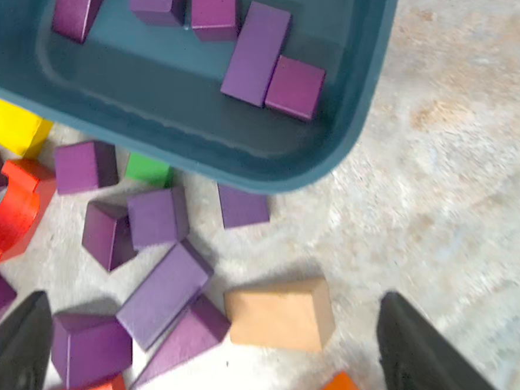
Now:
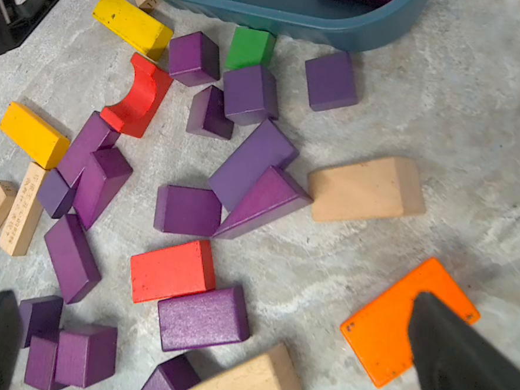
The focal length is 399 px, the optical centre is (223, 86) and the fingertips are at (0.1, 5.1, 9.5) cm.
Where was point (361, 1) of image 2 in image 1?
[271, 110]
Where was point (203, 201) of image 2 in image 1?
[111, 335]
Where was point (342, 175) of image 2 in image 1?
[260, 303]
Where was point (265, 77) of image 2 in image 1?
[174, 197]
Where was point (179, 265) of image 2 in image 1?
out of view
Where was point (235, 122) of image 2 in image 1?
[143, 243]
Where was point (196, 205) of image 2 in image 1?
[104, 341]
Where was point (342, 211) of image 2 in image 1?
[261, 338]
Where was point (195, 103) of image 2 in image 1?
[91, 213]
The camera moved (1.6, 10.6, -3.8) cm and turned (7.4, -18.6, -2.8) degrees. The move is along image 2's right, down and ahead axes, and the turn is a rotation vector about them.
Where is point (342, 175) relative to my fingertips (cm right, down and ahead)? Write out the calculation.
In image 1: (260, 303)
Lens distortion: small
Corrected for the turn = (260, 303) rotated by (-7.4, 18.6, 2.8) degrees = (395, 405)
Shift in y = 405 - 175 = 230 px
Pixels from centre = 405 - 86 = 319 px
Depth = (focal length × move down - pixels from centre × move ahead) / shift = (399 × 10.6 - 319 × (-3.8)) / 230 = (4229.4 - (-1212.2)) / 230 = 5441.6 / 230 = 23.7 cm
Right of the camera ≈ 7.1 cm
Down from the camera ≈ 5.0 cm
From the fingertips = (right, down, depth) - fingertips = (7.1, 5.0, 23.7) - (0.1, 5.1, 9.5) = (7.0, -0.1, 14.2) cm
If I closed now, would that point be between the fingertips? no
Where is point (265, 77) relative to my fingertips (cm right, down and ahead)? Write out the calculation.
In image 1: (174, 197)
Lens distortion: small
Corrected for the turn = (174, 197) rotated by (-7.4, 18.6, 2.8) degrees = (299, 257)
Shift in y = 257 - 77 = 180 px
Pixels from centre = 257 - 86 = 171 px
Depth = (focal length × move down - pixels from centre × move ahead) / shift = (399 × 10.6 - 171 × (-3.8)) / 180 = (4229.4 - (-649.8)) / 180 = 4879.2 / 180 = 27.1 cm
Right of the camera = (x - centre x) × depth / focal length = (265 - 223) × 27.1 / 399 = 2.9 cm
Down from the camera = (y - centre y) × depth / focal length = (77 - 86) × 27.1 / 399 = -0.6 cm
From the fingertips = (right, down, depth) - fingertips = (2.9, -0.6, 27.1) - (0.1, 5.1, 9.5) = (2.8, -5.7, 17.6) cm
If I closed now, would that point be between the fingertips? no
